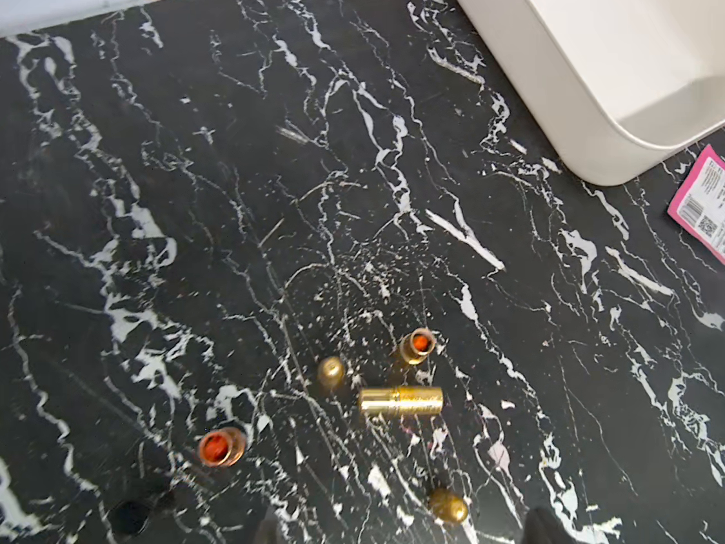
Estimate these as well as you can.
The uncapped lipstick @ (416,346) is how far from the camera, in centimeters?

27.5 cm

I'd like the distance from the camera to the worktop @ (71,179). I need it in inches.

13.3 in

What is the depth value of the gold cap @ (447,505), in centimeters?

26.5 cm

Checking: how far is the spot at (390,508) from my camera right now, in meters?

0.288 m

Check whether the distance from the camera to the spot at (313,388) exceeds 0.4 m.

no

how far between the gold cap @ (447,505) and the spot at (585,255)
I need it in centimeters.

23.5 cm

